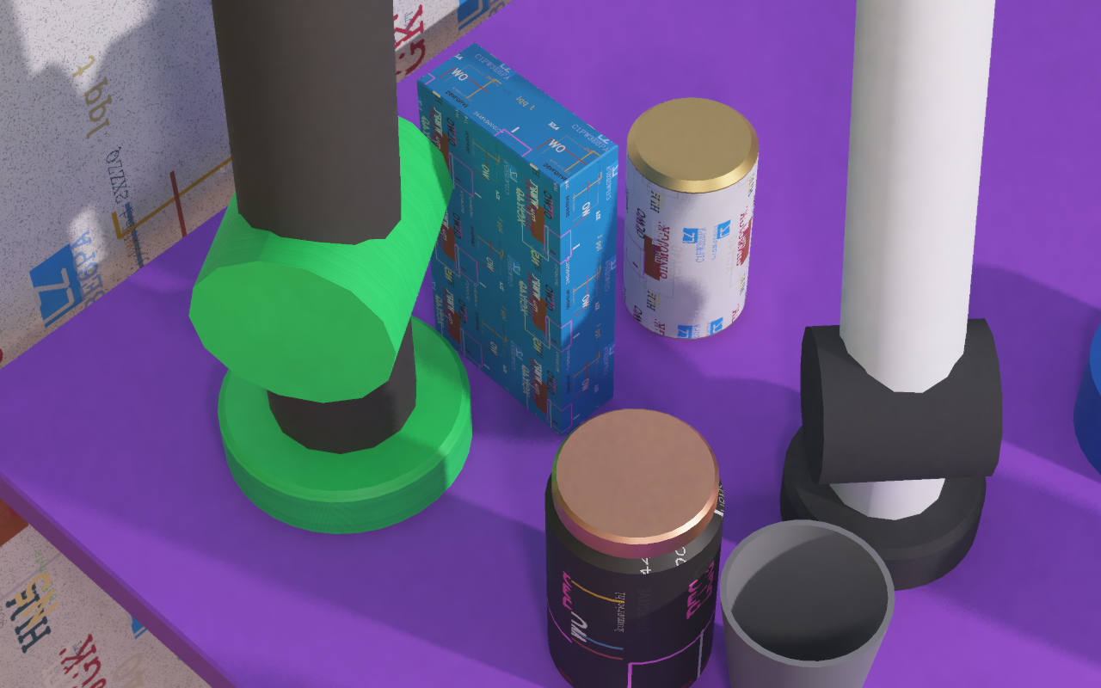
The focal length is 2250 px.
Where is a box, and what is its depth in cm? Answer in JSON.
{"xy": [524, 237], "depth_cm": 106.2}
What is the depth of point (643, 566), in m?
0.960
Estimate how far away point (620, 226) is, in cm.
124.7
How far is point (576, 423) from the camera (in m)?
1.158
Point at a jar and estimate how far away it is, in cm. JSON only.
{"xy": [632, 551], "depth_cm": 95.3}
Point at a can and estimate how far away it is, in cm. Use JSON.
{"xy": [688, 217], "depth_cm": 111.6}
